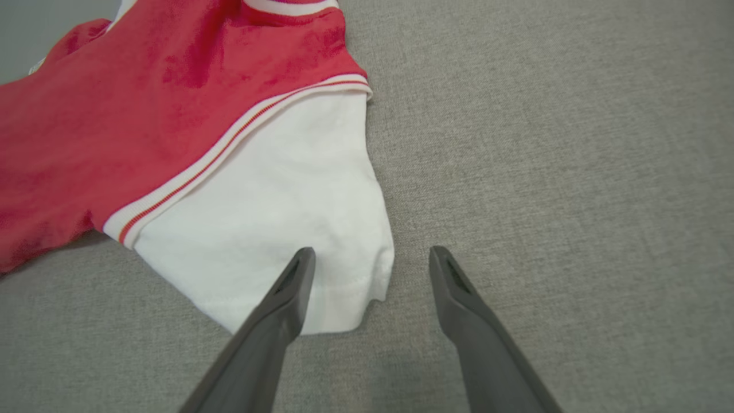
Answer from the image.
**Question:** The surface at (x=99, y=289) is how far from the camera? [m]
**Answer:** ~0.139m

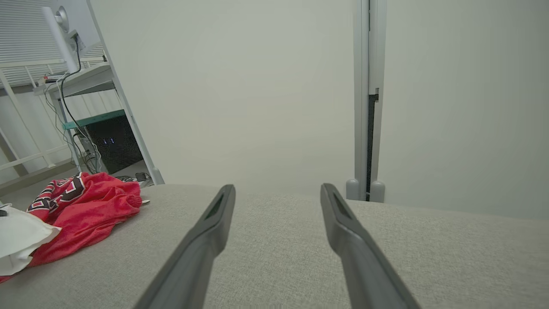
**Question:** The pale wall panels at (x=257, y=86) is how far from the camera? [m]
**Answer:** ~0.676m

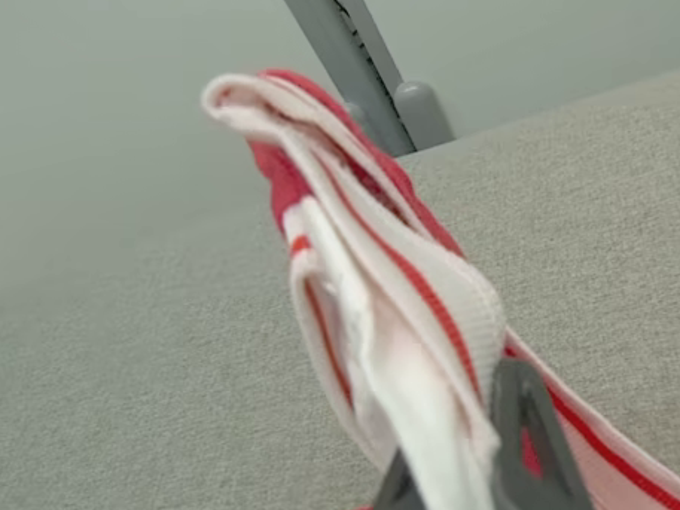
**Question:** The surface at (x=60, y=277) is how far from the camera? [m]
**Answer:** ~0.502m

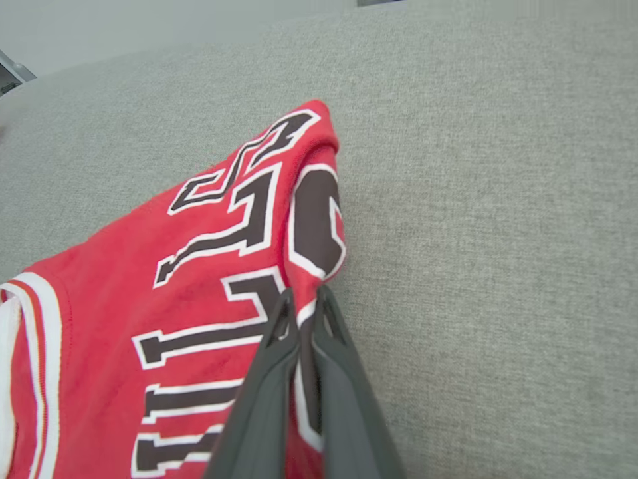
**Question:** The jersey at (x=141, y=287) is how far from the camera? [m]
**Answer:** ~0.126m

